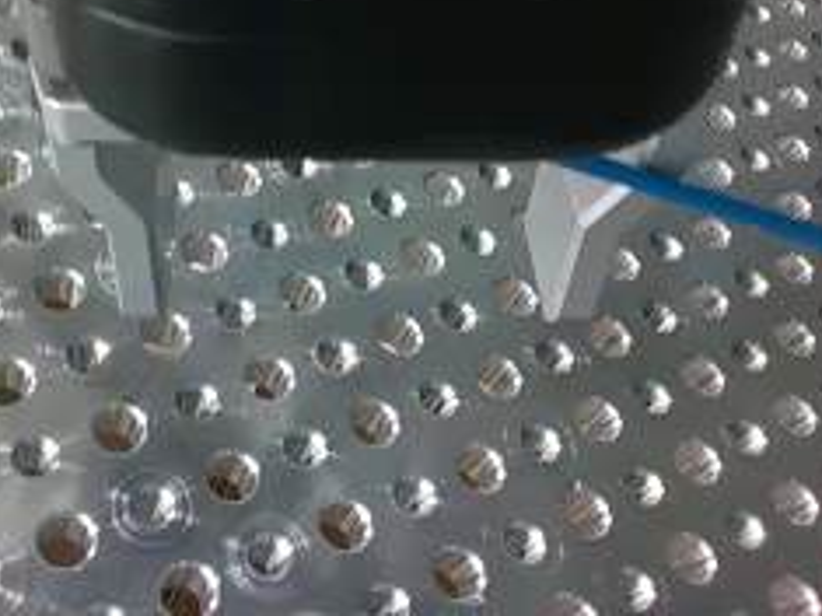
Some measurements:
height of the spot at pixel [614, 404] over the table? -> 0.0cm
